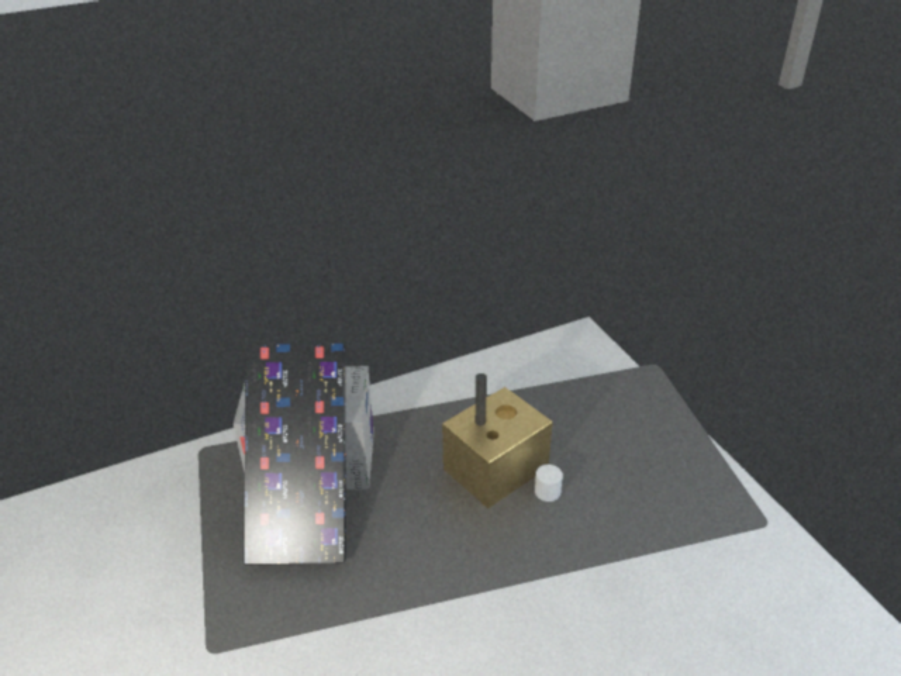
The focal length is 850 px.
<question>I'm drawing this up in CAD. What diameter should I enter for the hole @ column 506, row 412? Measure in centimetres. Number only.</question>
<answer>2.3</answer>
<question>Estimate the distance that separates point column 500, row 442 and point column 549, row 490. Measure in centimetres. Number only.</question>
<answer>7.4</answer>
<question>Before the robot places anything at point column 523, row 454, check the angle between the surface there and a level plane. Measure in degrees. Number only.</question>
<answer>90</answer>
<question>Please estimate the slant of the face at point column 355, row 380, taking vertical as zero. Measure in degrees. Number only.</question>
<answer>90</answer>
